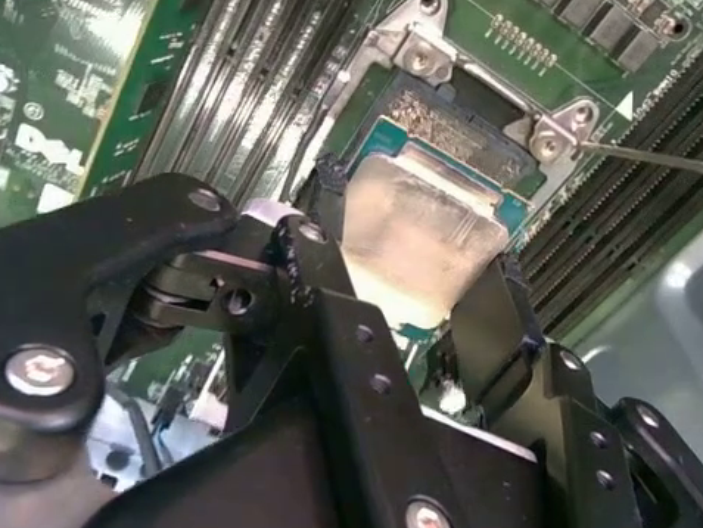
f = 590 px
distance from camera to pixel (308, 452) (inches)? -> The camera is 2.8 inches from pixel (308, 452).
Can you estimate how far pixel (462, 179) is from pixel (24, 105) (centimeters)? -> I get 13.2 centimeters.
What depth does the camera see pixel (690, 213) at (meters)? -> The depth is 0.187 meters.
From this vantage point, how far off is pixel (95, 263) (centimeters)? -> Close to 8.0 centimeters.
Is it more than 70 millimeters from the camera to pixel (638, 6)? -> yes
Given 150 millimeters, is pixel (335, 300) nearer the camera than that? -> yes
